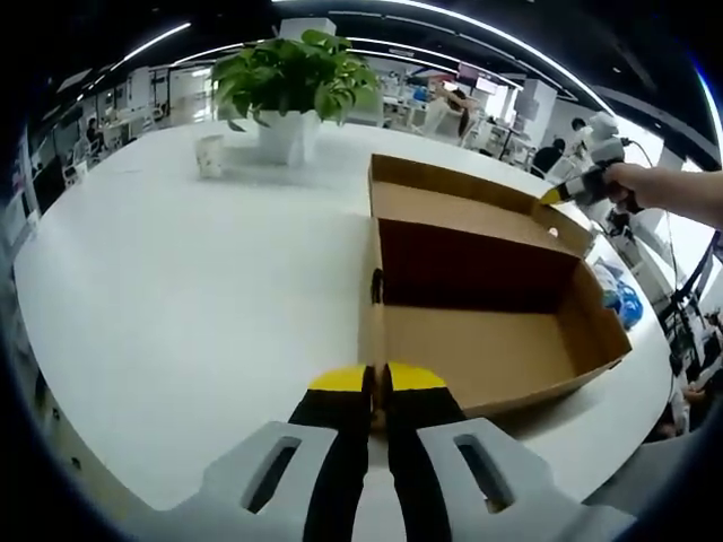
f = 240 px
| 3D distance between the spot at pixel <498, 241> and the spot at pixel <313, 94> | 15.8 inches |
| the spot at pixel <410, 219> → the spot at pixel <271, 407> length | 8.6 inches |
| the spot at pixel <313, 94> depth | 14.1 inches |
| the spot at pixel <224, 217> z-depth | 12.3 inches |
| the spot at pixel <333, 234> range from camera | 12.6 inches |
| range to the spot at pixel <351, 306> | 9.4 inches |
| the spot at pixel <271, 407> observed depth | 6.0 inches |
